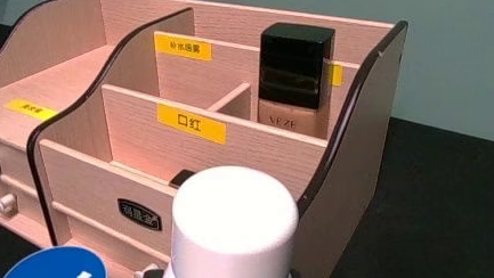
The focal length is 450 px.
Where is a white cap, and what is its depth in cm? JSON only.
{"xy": [235, 214], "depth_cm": 11.8}
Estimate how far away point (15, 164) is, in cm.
30.2
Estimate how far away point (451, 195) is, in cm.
34.8
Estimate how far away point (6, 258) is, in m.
0.31
